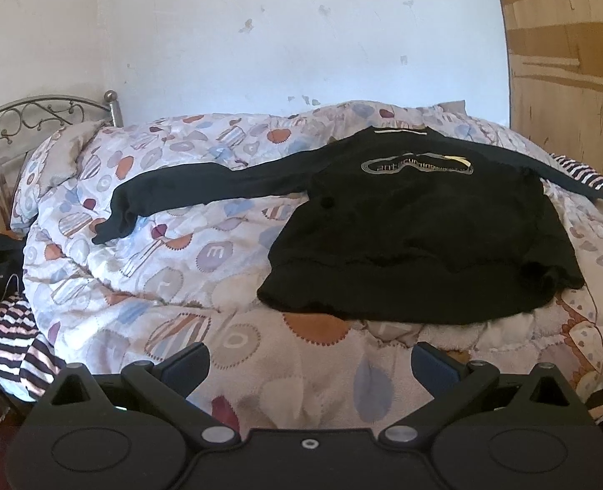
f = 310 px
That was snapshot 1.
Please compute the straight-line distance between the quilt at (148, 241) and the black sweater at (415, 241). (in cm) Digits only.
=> 42.8
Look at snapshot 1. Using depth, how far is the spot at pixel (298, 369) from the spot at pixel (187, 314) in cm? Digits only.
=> 17.1
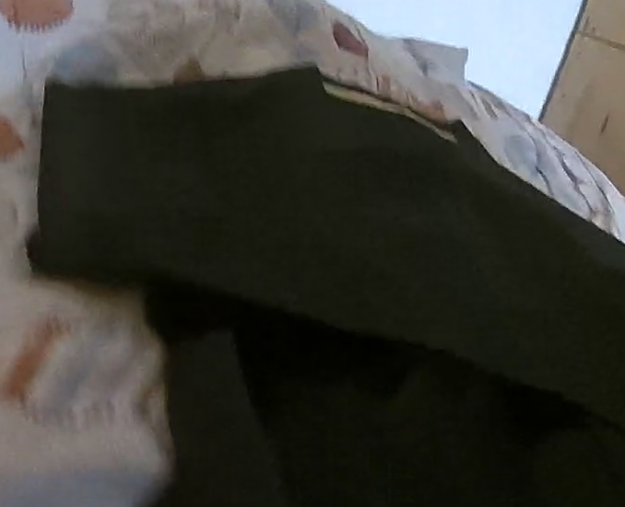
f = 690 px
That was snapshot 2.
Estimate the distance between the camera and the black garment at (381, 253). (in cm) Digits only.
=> 35.7
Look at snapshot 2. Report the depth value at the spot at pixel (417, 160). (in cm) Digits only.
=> 49.1
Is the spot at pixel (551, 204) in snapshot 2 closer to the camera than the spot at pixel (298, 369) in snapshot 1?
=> nope
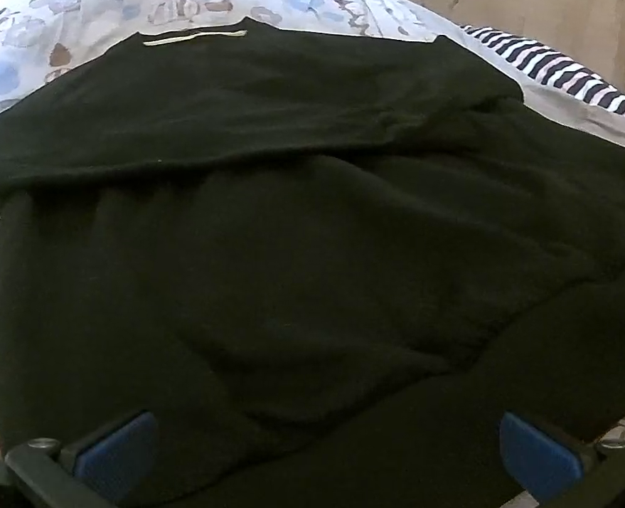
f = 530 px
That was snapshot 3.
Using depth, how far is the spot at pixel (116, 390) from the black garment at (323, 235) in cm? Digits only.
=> 14.4
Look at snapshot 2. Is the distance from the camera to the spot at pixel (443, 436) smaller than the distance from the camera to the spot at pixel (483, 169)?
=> yep
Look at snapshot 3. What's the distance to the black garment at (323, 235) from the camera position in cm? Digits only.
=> 30.6
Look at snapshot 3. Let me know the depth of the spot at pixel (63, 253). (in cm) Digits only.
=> 29.9
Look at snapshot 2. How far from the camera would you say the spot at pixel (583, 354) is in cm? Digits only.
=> 36.5
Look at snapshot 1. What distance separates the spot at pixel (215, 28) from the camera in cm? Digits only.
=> 134.8
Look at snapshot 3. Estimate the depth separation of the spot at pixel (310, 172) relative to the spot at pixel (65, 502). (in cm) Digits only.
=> 28.1
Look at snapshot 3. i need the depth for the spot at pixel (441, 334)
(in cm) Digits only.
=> 25.9
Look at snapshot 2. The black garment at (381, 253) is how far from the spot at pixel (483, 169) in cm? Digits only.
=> 23.4
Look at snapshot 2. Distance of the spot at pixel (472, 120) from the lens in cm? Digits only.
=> 69.0
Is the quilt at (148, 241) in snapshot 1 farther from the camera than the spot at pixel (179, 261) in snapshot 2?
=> yep
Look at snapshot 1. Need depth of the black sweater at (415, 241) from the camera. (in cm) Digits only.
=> 32.9
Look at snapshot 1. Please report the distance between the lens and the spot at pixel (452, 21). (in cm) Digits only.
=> 117.6
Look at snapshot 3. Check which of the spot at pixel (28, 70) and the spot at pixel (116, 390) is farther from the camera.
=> spot at pixel (28, 70)
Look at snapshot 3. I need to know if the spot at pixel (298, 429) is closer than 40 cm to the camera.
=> yep
